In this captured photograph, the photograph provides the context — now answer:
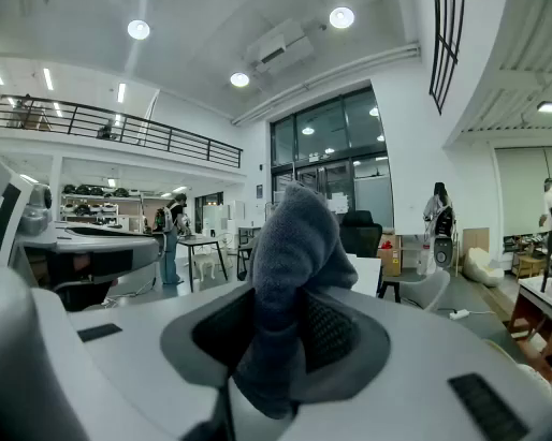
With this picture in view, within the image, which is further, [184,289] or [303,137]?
[303,137]

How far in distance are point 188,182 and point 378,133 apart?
19.831ft

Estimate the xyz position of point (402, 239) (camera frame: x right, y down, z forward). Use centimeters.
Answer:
(246.7, 43.0, 271.4)

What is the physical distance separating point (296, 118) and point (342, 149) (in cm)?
204.8

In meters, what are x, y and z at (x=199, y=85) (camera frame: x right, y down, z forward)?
(-2.383, -4.054, 3.690)

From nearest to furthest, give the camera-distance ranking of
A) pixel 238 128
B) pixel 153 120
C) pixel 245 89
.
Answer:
pixel 153 120 → pixel 245 89 → pixel 238 128

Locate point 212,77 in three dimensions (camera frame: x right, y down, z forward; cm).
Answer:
(-193.1, -416.4, 355.9)

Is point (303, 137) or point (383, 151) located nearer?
point (383, 151)

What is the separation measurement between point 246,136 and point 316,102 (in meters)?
2.820

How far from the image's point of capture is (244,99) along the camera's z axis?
484.7cm

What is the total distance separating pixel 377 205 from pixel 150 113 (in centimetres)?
632.0

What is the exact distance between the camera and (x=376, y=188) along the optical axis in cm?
347.4

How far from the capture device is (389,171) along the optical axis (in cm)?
324.0

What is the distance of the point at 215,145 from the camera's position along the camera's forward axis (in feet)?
15.722

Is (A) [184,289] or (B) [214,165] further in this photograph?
(B) [214,165]

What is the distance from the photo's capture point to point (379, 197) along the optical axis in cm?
344.8

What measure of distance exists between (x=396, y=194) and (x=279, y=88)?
14.844 ft

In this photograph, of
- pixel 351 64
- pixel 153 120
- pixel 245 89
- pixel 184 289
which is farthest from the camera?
pixel 245 89

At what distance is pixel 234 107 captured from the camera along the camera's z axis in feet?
16.658

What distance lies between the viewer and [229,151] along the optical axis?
5.242 metres

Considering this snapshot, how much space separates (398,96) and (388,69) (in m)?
0.904

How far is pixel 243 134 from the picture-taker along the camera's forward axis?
569.8 centimetres

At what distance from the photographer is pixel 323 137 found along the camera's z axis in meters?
4.203
